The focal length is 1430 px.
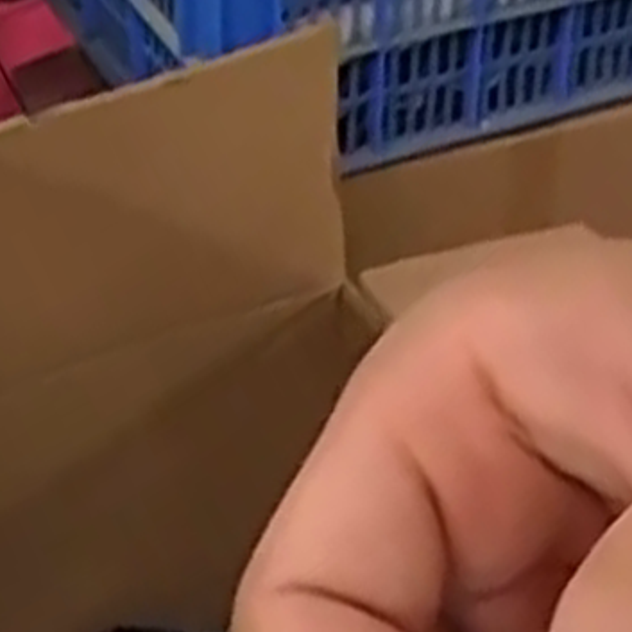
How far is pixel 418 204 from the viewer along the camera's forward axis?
39.23 inches

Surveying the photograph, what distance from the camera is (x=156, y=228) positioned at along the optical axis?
0.807 meters

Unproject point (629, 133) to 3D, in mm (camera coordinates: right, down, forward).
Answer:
(236, -137, 1064)

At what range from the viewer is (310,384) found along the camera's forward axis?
0.937 metres

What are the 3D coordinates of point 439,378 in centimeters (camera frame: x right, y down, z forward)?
(1.5, 0.8, 17.4)

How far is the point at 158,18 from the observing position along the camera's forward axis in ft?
3.075

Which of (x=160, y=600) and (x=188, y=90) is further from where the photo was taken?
(x=160, y=600)

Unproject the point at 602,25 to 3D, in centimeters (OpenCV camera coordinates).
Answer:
(20.7, -20.9, 101.6)

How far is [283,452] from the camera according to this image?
0.948 metres

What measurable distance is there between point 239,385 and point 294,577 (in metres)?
0.736

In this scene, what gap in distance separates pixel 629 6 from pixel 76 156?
0.468 m

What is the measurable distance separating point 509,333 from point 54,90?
1.639 m

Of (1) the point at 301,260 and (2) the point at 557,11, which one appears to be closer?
(1) the point at 301,260

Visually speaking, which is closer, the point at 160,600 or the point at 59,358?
the point at 59,358

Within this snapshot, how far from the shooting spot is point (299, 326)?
904 mm

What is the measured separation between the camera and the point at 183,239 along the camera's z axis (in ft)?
2.698

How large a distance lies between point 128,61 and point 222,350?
292 millimetres

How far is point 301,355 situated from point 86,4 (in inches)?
13.45

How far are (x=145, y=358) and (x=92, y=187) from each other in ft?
0.413

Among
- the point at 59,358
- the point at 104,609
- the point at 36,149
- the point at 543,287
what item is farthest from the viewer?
the point at 104,609

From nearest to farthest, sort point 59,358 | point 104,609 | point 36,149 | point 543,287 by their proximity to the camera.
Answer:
point 543,287 → point 36,149 → point 59,358 → point 104,609

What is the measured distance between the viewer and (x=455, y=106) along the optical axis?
99.6cm

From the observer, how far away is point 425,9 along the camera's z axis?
3.066ft
